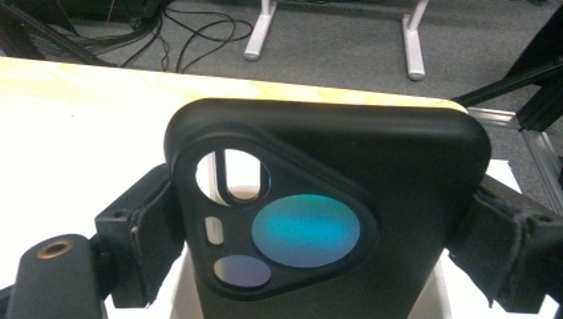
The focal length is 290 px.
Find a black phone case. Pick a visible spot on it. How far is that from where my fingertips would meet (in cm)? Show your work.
Where the fingertips would meet: at (303, 176), depth: about 11.2 cm
Black phone case: at (332, 214), depth: about 7.6 cm
Forward = object depth - fingertip depth = 7.6 - 11.2 = -3.6 cm
Right of the fingertips: about 0.5 cm
Down from the fingertips: about 0.8 cm
Total distance = sqrt(forward^2 + right^2 + down^2) = sqrt((-3.6)^2 + 0.5^2 + 0.8^2) = 3.7 cm
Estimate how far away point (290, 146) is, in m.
0.067
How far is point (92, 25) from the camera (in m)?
1.436
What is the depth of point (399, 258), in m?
0.083
